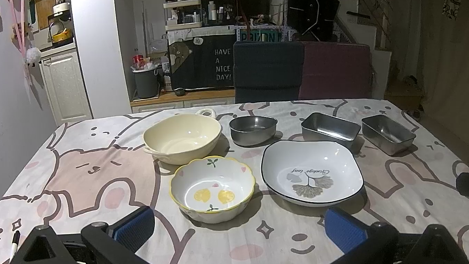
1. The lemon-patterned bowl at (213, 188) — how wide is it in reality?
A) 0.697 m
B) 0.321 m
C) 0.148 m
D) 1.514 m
C) 0.148 m
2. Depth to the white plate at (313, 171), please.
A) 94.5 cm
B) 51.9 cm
B) 51.9 cm
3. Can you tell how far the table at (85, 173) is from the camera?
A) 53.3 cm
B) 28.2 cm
A) 53.3 cm
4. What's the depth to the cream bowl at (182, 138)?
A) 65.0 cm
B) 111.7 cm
A) 65.0 cm
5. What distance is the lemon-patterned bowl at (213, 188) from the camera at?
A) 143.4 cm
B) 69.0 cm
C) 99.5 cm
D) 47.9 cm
D) 47.9 cm
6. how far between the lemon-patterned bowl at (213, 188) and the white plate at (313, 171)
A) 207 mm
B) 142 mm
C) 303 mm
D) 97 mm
A) 207 mm
